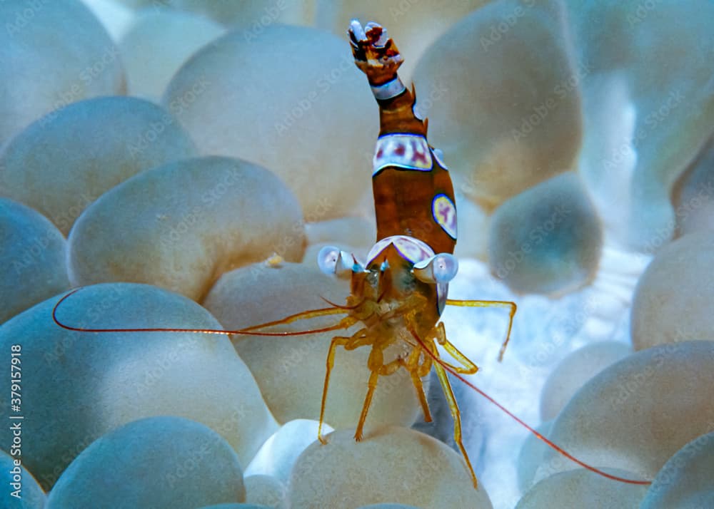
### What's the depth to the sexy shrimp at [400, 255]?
0.044 m.

